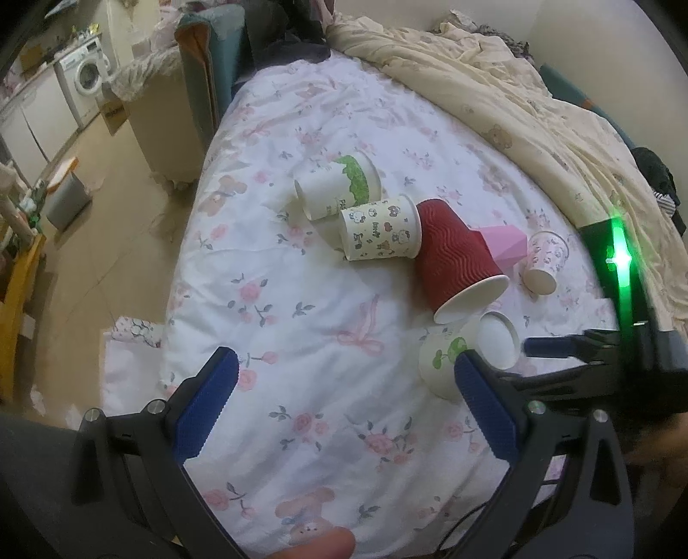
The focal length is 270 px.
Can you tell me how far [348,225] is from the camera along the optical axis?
0.796 ft

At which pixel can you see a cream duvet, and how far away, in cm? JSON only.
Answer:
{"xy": [515, 108], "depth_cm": 44.0}

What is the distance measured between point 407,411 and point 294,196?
26.4cm

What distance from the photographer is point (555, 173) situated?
370mm

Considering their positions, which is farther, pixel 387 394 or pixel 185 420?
pixel 387 394

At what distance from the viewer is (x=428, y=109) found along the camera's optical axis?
0.488 meters

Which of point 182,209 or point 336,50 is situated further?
point 182,209

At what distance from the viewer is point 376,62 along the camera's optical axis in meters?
0.584

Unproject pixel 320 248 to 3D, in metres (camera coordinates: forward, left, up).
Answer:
(0.285, 0.028, 0.029)

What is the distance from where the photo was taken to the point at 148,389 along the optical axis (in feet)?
1.443

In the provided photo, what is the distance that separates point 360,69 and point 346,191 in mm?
558

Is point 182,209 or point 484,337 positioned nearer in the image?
point 484,337

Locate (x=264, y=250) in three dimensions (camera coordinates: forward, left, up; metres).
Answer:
(0.264, 0.084, 0.026)

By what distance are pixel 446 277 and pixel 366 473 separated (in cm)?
18.8

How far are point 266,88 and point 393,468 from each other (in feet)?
1.980

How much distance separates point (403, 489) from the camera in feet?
0.563

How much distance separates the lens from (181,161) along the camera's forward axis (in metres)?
0.697

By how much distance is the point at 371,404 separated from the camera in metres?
0.214
